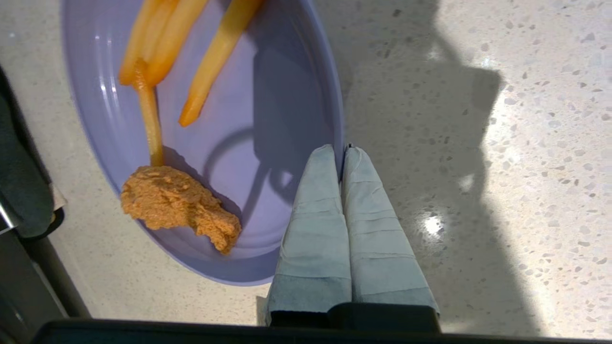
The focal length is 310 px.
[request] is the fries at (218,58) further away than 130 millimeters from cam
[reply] Yes
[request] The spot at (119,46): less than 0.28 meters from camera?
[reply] Yes
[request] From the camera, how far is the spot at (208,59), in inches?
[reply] Depth: 6.8 inches.
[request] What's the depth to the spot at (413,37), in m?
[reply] 0.149 meters or so.
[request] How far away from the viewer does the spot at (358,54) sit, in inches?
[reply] Approximately 6.2 inches.
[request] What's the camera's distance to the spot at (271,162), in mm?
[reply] That's 180 millimeters.
